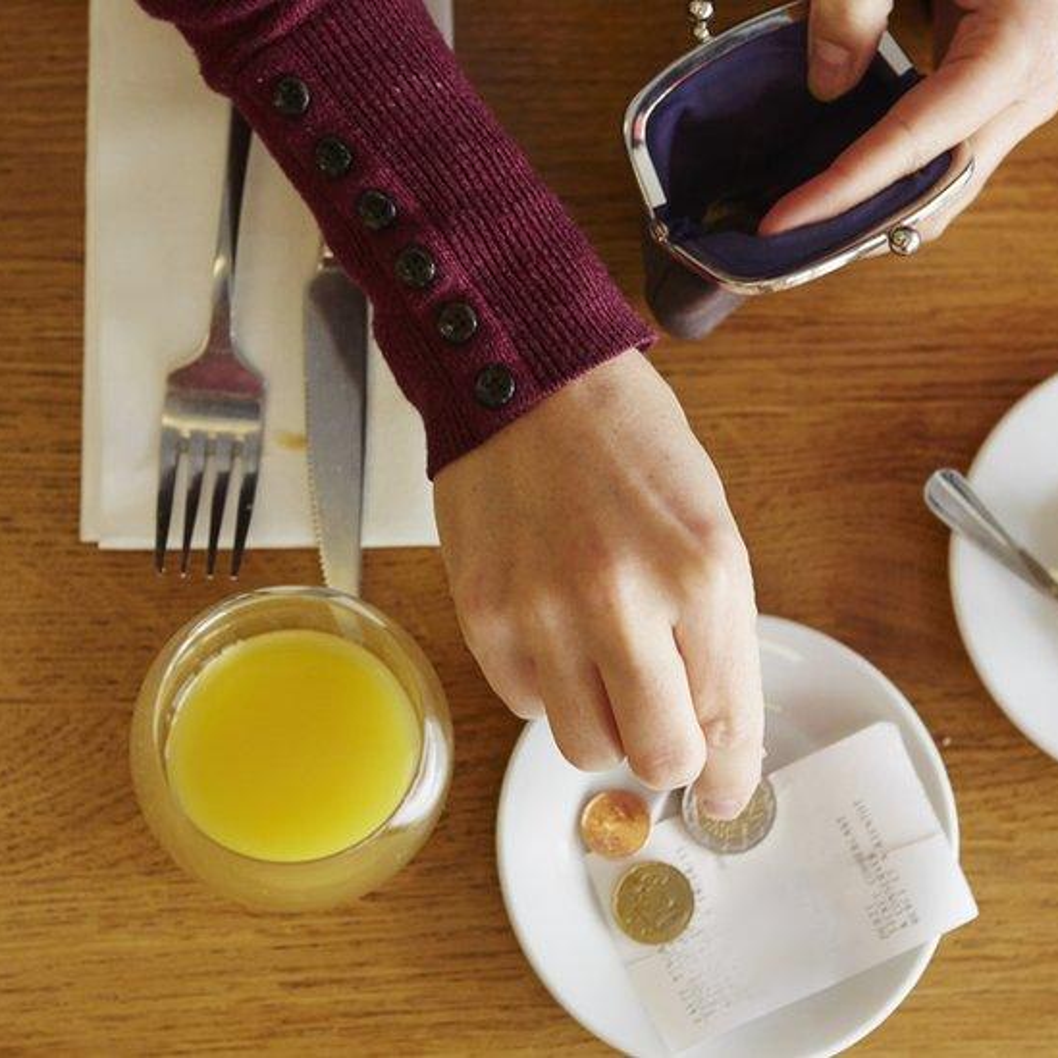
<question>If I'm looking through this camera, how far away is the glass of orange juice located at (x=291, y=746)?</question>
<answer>Roughly 0.559 metres from the viewpoint.</answer>
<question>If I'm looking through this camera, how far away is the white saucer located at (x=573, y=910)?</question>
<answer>Roughly 0.580 metres from the viewpoint.</answer>
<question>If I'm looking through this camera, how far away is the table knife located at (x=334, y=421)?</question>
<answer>Roughly 0.580 metres from the viewpoint.</answer>
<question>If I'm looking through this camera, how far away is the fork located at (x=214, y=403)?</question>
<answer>Roughly 0.582 metres from the viewpoint.</answer>
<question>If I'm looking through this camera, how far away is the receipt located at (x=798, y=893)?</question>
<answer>Roughly 0.578 metres from the viewpoint.</answer>
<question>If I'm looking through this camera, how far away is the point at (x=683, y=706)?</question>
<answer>Roughly 0.519 metres from the viewpoint.</answer>
